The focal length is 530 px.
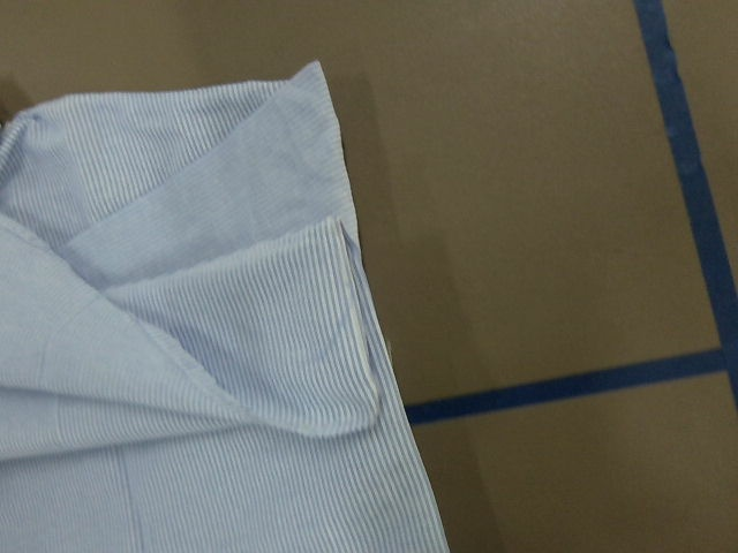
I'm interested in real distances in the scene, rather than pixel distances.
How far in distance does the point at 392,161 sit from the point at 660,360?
13.7 centimetres

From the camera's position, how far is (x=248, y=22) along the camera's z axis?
0.25m

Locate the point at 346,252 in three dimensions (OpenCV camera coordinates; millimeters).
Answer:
(-10, -9, 225)

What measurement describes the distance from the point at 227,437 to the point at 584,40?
8.92 inches

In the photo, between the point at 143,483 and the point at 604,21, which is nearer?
the point at 604,21

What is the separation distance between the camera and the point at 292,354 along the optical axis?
22.8cm

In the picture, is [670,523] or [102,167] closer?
[670,523]

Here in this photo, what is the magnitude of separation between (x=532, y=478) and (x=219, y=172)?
194mm

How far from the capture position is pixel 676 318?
0.21 metres

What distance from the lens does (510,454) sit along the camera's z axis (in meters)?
0.23

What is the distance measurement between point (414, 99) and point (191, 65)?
0.359 feet

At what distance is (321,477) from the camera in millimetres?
229

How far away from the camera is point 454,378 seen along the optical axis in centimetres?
23.1

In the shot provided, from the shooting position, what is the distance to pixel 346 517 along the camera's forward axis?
0.746ft

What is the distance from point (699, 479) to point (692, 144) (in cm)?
13.2

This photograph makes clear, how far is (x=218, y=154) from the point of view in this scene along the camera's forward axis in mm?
248

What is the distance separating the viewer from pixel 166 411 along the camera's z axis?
0.781 feet

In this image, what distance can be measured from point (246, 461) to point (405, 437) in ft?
0.24

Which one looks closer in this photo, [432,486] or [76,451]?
[432,486]

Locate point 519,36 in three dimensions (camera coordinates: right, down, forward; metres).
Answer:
(0.062, -0.100, 0.222)

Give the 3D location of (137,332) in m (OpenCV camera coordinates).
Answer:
(-0.105, 0.026, 0.241)
